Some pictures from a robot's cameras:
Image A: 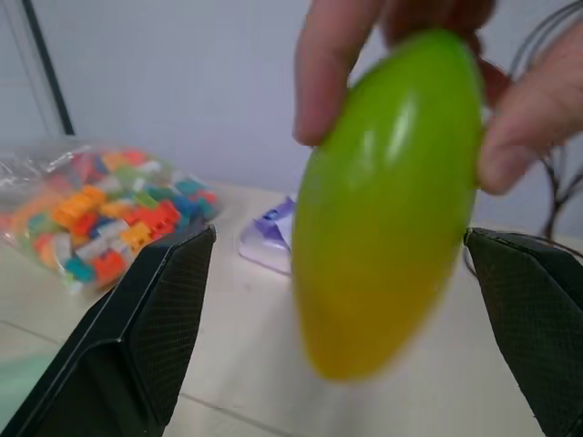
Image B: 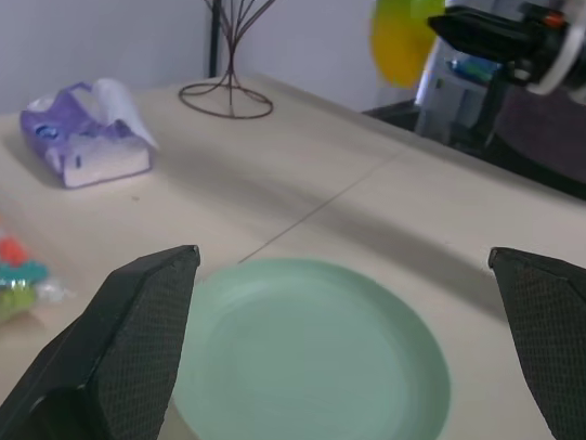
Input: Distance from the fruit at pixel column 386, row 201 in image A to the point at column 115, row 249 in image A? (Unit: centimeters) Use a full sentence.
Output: The Euclidean distance from the point at column 115, row 249 in image A to the fruit at pixel column 386, row 201 in image A measures 40.5 centimetres.
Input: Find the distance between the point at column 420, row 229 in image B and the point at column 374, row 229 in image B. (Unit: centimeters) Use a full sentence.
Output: Between the point at column 420, row 229 in image B and the point at column 374, row 229 in image B, the distance is 5.8 centimetres.
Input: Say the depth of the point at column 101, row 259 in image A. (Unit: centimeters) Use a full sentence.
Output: Measured from the camera, the point at column 101, row 259 in image A is 40.7 centimetres away.
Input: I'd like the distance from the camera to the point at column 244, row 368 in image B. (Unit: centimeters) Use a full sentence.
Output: The picture puts the point at column 244, row 368 in image B at a depth of 28.8 centimetres.
